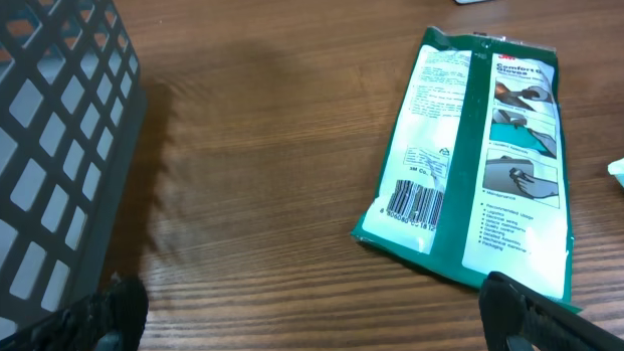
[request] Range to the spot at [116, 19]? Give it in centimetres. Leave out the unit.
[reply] 28.6
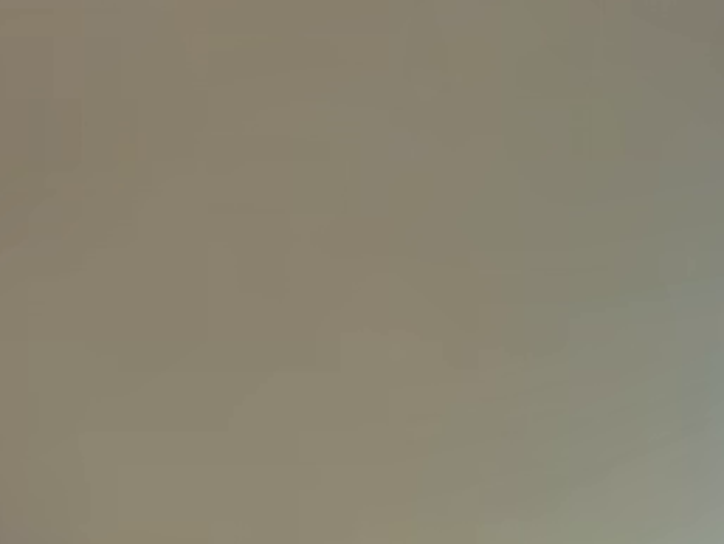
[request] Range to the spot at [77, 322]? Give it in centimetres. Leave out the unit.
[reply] 55.8
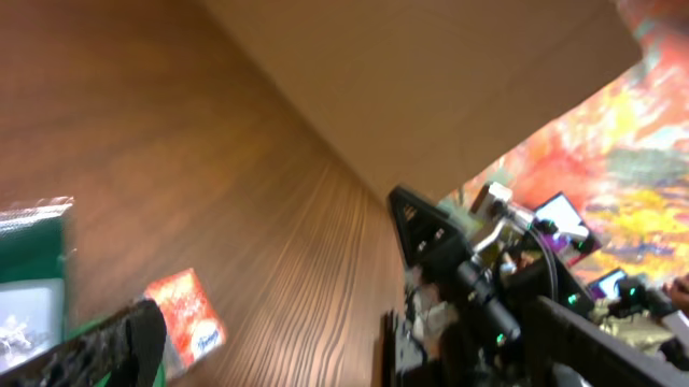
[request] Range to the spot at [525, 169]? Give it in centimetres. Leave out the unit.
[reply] 236.1
